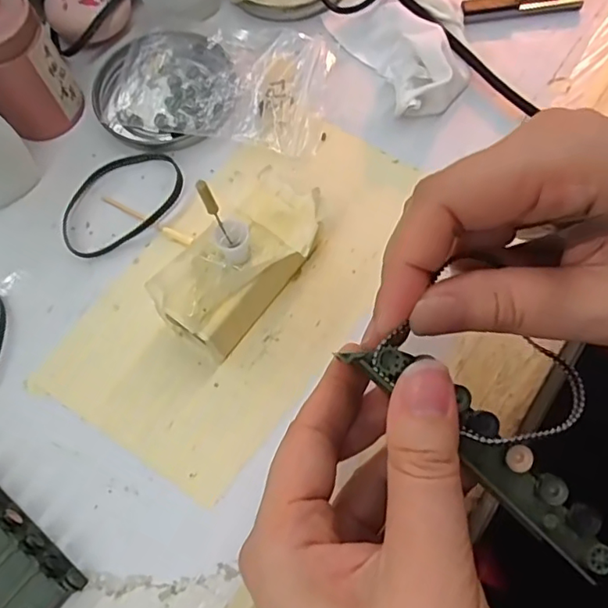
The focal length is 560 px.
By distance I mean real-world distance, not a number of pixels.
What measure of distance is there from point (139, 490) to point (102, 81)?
227 mm

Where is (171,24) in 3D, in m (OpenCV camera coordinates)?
(-0.077, -0.163, 0.329)

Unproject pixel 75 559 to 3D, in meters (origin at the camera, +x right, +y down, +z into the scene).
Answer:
(-0.095, 0.106, 0.233)

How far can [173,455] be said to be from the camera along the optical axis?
0.247 meters

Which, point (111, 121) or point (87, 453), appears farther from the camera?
point (111, 121)

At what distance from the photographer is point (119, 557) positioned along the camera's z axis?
9.15 inches

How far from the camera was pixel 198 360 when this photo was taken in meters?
0.261

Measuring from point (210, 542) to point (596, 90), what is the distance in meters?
0.296

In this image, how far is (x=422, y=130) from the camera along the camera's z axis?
0.996 ft

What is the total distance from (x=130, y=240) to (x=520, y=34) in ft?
0.812

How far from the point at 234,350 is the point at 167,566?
0.309 feet

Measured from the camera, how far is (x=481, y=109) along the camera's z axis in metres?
0.305

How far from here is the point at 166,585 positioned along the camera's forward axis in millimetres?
227

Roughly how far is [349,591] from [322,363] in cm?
11.8

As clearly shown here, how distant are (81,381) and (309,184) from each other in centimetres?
14.7

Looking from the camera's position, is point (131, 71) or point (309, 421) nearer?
point (309, 421)

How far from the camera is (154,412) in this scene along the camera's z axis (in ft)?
0.834

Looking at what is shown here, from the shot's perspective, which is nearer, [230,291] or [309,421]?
[309,421]

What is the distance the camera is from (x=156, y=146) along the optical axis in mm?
307

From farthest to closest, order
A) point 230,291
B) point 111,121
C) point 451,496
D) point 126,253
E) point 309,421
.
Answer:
point 111,121
point 126,253
point 230,291
point 309,421
point 451,496

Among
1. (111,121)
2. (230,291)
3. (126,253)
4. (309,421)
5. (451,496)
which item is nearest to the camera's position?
(451,496)

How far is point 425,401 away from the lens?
15.5 centimetres

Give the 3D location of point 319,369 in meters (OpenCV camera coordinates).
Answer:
(0.007, 0.030, 0.256)
